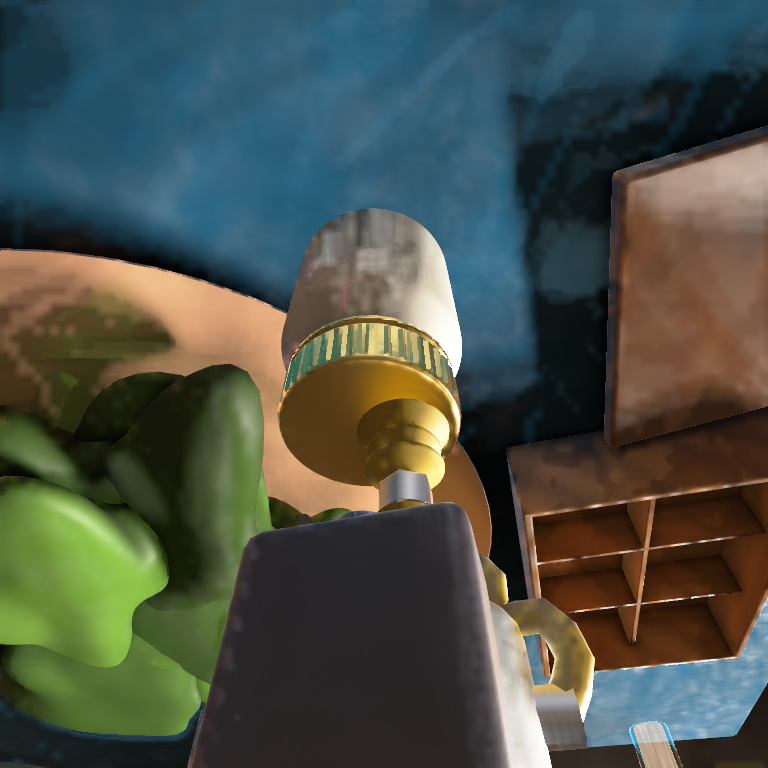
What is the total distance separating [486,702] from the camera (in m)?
0.047

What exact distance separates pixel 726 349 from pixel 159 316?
322mm

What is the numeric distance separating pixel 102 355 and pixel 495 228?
0.799 feet

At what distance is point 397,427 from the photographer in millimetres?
123

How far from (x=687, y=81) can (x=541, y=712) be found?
10.14 inches

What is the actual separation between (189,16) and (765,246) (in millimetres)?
286

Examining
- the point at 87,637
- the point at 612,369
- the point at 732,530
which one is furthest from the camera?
the point at 732,530

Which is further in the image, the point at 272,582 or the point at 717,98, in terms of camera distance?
the point at 717,98

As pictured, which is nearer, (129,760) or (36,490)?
(36,490)

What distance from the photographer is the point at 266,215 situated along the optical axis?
25.7 centimetres

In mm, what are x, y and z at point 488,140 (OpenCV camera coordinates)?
(49, -115, 235)

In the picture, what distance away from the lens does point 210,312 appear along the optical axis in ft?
0.888

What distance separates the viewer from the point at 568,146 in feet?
0.776

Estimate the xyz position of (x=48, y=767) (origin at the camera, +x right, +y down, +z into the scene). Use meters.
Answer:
(-0.595, 0.680, 0.883)

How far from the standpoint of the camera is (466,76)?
0.715ft

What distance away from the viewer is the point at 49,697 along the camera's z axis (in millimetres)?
404

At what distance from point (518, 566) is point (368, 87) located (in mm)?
420

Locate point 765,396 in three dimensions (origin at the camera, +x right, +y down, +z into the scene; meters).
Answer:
(0.243, 0.008, 0.317)

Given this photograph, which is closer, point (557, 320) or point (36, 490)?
point (36, 490)

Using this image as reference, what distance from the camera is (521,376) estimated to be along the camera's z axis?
32.6cm

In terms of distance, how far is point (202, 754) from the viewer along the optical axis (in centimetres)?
5.0

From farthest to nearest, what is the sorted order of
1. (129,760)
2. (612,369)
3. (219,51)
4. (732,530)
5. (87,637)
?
(129,760)
(732,530)
(87,637)
(612,369)
(219,51)

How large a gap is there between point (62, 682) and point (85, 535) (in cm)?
23.4
